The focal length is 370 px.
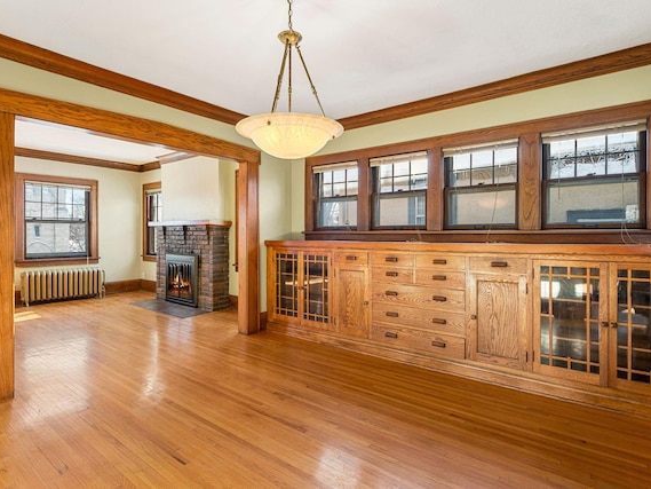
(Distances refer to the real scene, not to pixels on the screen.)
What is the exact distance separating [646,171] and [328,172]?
3.32 metres

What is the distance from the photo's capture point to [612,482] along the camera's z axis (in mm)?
1971

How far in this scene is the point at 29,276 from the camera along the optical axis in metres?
6.56

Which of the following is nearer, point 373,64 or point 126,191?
point 373,64

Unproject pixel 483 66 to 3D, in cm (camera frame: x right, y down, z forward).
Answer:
(138, -155, 326)

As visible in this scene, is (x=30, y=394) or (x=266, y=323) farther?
(x=266, y=323)

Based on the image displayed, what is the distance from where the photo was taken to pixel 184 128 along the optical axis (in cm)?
402

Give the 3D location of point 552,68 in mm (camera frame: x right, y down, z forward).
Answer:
(1982, -1542, 3275)

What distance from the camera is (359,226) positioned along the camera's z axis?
15.6 ft

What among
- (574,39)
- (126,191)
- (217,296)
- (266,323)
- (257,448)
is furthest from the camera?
(126,191)

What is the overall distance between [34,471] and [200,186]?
5209mm

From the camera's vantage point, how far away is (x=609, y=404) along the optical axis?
2.80m

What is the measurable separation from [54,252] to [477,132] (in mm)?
7708

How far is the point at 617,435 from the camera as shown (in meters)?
2.44

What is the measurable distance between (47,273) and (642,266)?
8382 mm

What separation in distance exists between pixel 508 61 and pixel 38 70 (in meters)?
3.85

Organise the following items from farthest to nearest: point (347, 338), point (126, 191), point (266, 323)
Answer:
point (126, 191), point (266, 323), point (347, 338)

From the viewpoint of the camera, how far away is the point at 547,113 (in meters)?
3.44

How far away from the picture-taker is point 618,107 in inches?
123

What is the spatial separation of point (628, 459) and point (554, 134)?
8.58 ft

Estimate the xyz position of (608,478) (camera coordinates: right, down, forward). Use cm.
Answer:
(152, 125, 201)

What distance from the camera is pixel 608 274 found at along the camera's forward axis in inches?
111

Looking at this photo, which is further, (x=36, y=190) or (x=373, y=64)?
(x=36, y=190)
